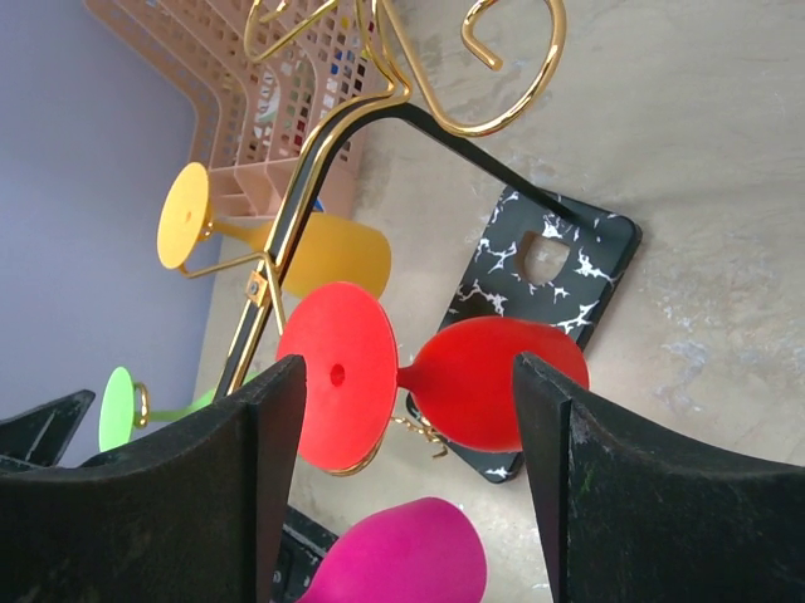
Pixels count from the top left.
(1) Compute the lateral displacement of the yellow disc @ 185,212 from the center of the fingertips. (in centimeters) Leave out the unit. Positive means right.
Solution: -15.6
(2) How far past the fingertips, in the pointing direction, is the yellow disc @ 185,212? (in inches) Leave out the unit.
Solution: 7.3
